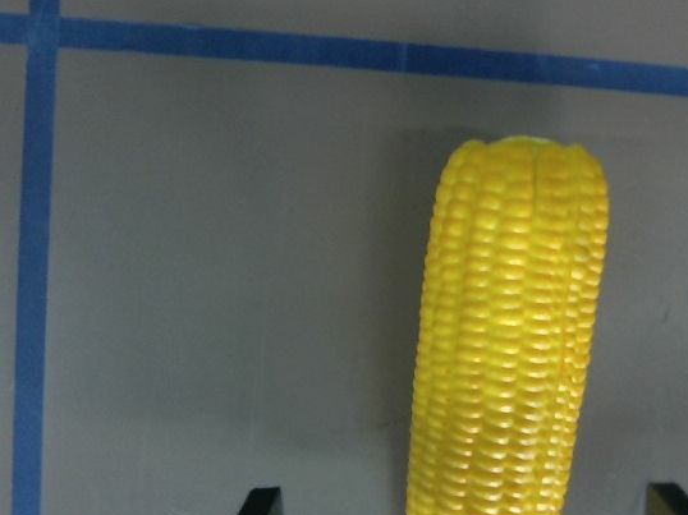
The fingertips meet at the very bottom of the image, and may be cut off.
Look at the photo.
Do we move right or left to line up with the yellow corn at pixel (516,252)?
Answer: right
